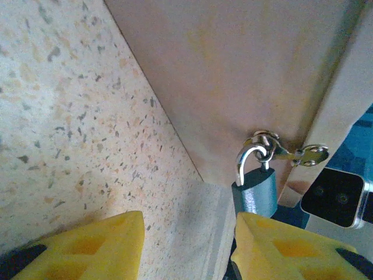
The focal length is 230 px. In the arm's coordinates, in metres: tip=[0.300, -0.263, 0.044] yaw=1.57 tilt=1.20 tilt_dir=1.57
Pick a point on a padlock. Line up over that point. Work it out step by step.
Padlock: pixel (255, 195)
Where the gripper would land: (122, 202)
Gap right in the picture ≈ 0.032 m
Gap up in the picture ≈ -0.004 m
Picture right, in the arm's axes = (cos(yaw), sin(yaw)) = (cos(1.57), sin(1.57)) = (0.001, 1.000)
Picture up, in the arm's axes = (-sin(yaw), cos(yaw)) = (-1.000, 0.001)
Move = gap right * picture right + gap up * picture up = 0.032 * (0.001, 1.000) + (-0.004) * (-1.000, 0.001) = (0.004, 0.032) m
New position = tip + move = (0.300, -0.263) + (0.004, 0.032) = (0.304, -0.231) m
Distance to move = sqrt(0.004^2 + 0.032^2) = 0.032 m
Lined up before moving (within 0.02 m)? 0.032 >= 0.02, so no
